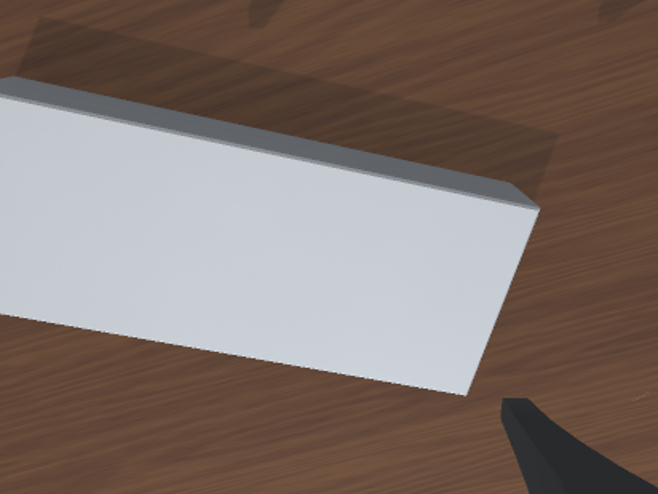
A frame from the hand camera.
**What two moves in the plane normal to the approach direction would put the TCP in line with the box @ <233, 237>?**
Relative to where the gripper currently aims, the box @ <233, 237> lies 0.010 m left and 0.006 m up.

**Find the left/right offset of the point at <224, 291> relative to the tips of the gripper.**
In the left-right direction, the point at <224, 291> is displaced from the claw by 0.014 m left.

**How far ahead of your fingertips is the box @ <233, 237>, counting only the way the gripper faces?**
Ignoring sideways offset, the box @ <233, 237> is ahead of the fingertips along the gripper's axis by 0.068 m.

